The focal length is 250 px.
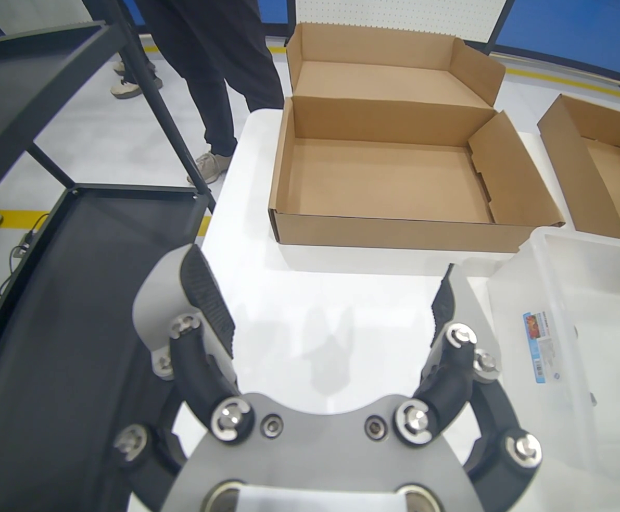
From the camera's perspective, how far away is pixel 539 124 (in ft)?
1.393

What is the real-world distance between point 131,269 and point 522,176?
2.280ft

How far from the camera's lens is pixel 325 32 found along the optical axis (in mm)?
436

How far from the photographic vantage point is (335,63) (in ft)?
1.495

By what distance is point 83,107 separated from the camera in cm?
135.9

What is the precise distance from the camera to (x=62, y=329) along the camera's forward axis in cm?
45.5

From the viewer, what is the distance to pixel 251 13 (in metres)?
0.568

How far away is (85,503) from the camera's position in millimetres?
323

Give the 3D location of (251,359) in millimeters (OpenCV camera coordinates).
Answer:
(-58, 103, 245)

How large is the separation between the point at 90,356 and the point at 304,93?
1.889 feet

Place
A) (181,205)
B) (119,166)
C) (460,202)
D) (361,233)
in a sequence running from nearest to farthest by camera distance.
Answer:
(361,233) → (460,202) → (181,205) → (119,166)

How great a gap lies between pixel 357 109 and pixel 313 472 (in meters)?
0.403

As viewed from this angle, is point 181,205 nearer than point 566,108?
No

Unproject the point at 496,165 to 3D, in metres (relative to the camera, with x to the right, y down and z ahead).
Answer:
(0.266, -0.128, 0.340)

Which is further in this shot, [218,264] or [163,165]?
[163,165]

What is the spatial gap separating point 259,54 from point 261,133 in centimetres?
42.8

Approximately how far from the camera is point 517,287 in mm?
231

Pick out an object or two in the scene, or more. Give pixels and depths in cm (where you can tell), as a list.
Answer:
- black metal rack (61,249): 53.9 cm
- bin (570,311)
